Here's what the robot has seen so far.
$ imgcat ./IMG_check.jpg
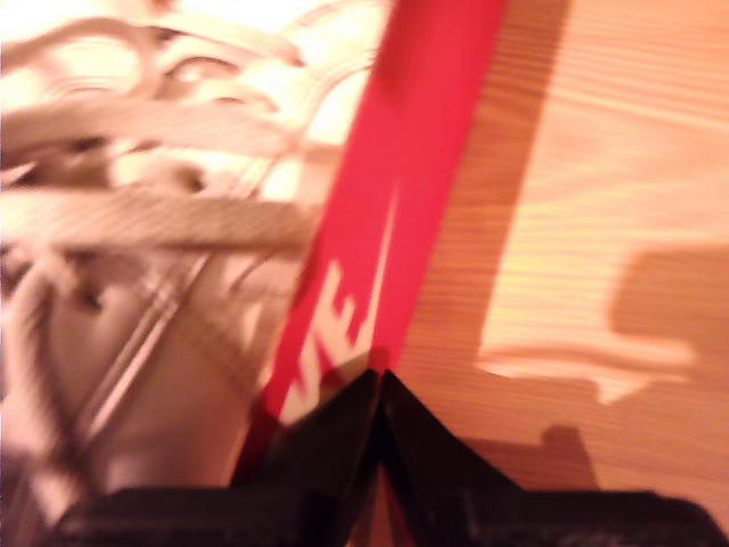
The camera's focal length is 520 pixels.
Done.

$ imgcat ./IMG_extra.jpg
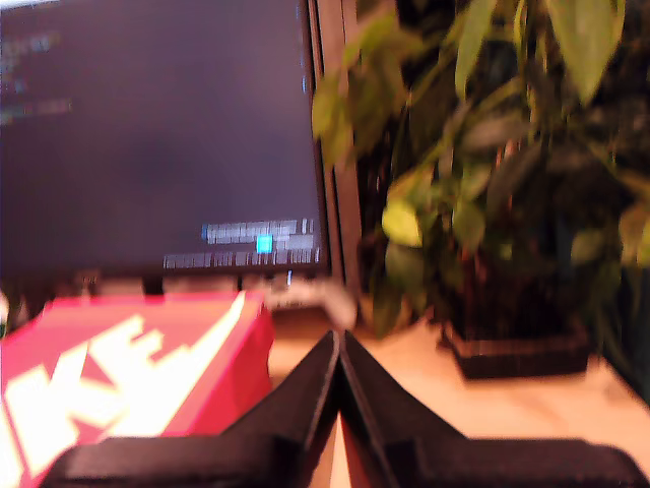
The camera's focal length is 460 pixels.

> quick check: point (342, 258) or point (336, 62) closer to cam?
point (336, 62)
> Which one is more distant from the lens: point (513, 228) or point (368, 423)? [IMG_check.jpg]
point (513, 228)
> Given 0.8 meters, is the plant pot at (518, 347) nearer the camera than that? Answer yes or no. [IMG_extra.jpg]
yes
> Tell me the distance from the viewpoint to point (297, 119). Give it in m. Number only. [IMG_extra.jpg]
0.436
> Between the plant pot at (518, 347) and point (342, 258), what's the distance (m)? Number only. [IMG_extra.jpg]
0.233
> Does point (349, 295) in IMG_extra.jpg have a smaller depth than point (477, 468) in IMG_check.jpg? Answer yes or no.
no
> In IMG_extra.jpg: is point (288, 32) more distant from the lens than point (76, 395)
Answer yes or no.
yes
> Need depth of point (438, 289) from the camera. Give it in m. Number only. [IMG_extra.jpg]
0.468
